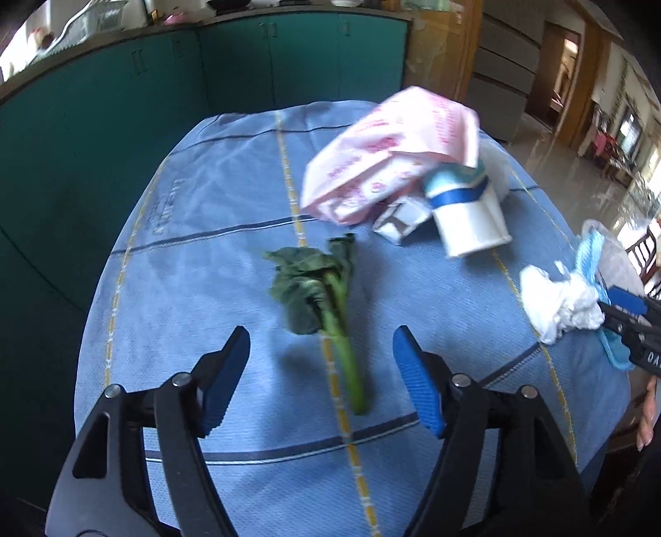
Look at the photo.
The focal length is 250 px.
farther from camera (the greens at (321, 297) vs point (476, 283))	point (476, 283)
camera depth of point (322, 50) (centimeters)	113
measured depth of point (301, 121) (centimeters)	32
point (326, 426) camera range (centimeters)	12
